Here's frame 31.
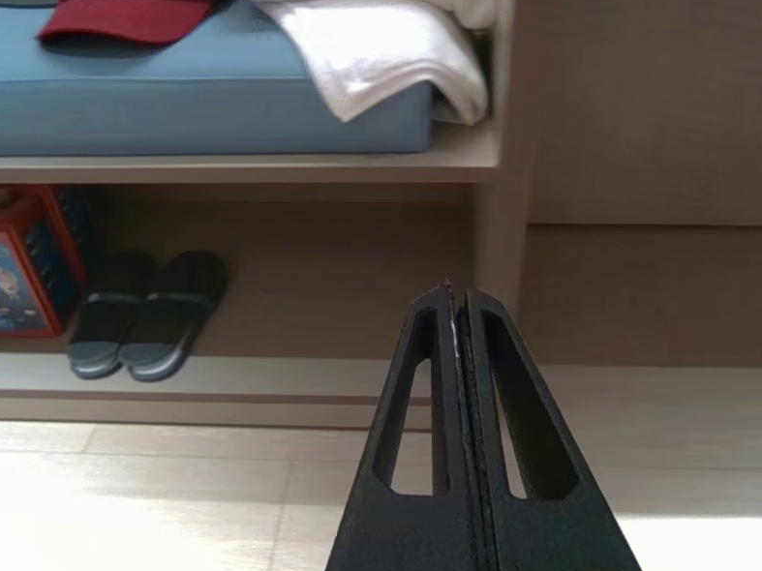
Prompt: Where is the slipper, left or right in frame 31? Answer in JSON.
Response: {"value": "left"}

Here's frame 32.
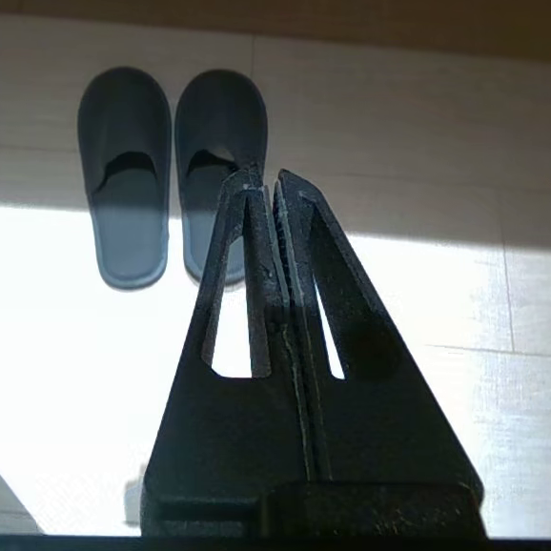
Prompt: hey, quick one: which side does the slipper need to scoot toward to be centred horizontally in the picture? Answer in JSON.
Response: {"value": "right"}

